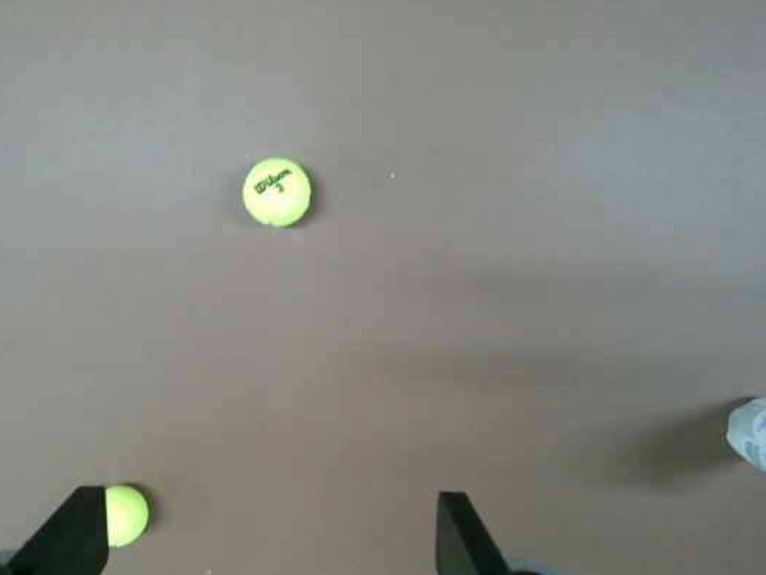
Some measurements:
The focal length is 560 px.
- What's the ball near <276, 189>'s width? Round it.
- approximately 7 centimeters
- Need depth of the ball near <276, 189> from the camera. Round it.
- approximately 55 centimeters
